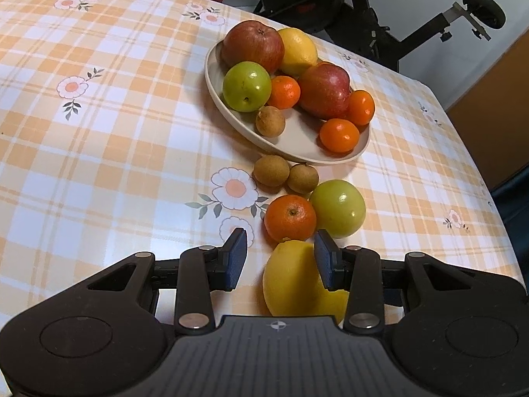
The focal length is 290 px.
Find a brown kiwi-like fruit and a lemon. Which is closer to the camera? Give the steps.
Brown kiwi-like fruit: at (269, 120), depth ≈ 25.3 cm
Lemon: at (301, 52), depth ≈ 31.2 cm
Comparison: 25.3 < 31.2
Closer to the camera: brown kiwi-like fruit
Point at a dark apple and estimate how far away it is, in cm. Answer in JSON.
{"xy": [251, 41], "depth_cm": 26.5}
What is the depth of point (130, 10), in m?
0.300
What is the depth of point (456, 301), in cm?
5.9
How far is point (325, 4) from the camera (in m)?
1.169
